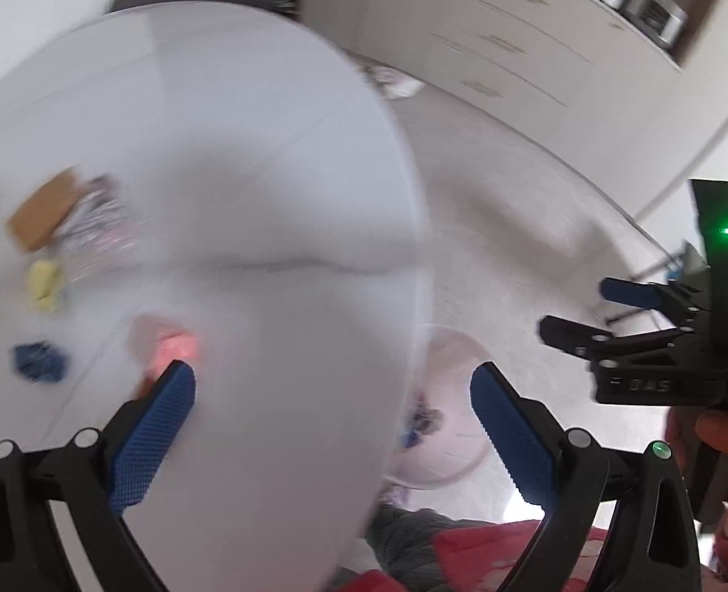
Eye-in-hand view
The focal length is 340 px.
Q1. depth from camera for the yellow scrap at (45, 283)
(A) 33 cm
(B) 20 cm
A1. B

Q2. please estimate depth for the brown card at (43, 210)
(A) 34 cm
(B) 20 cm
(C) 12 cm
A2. B

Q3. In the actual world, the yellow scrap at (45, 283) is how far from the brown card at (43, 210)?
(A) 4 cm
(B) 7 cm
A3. B

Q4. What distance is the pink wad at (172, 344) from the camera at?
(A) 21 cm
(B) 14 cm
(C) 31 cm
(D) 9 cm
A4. A

